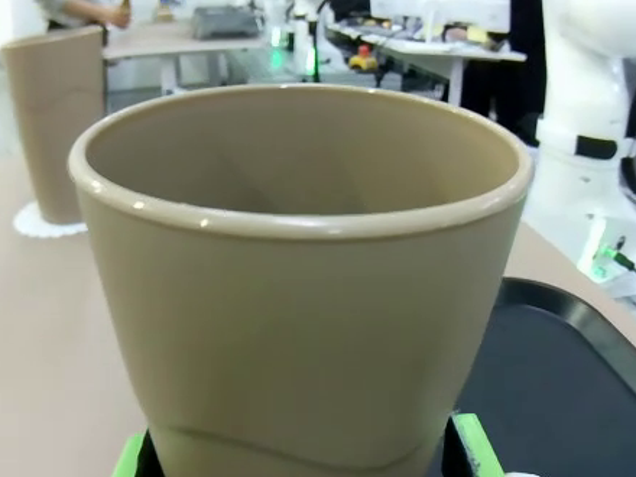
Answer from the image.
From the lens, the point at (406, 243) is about 0.064 metres away.
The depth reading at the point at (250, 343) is 0.069 metres.
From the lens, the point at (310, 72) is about 1.900 metres away.
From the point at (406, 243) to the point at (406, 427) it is 0.039 metres.
